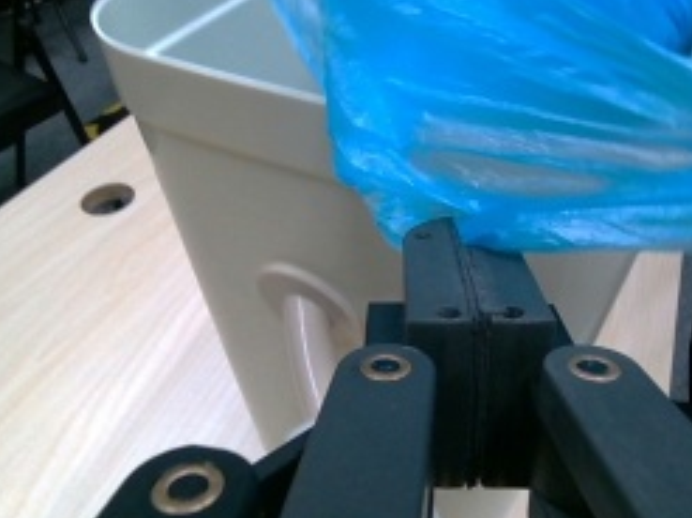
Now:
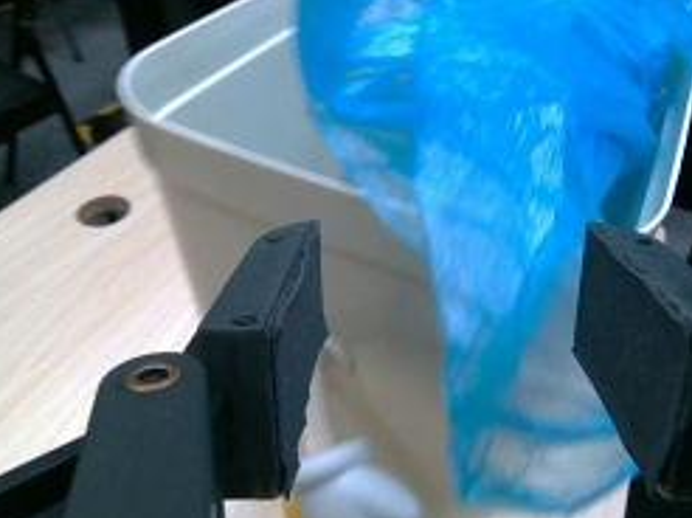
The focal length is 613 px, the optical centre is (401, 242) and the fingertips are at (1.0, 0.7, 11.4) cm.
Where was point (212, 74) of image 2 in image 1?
[210, 10]
